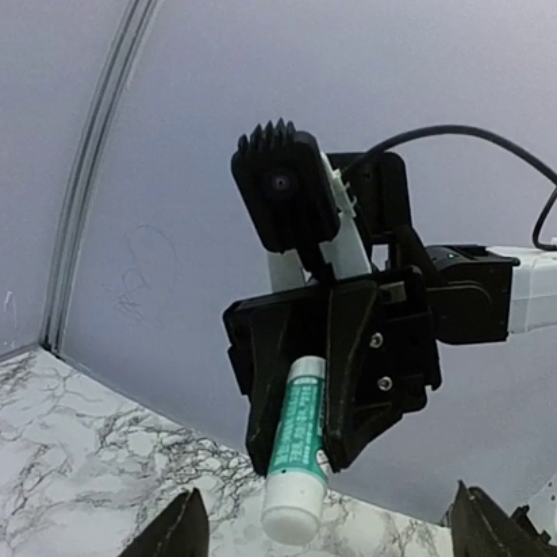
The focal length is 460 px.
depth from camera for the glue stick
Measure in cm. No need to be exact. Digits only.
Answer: 12
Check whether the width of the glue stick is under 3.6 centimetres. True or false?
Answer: true
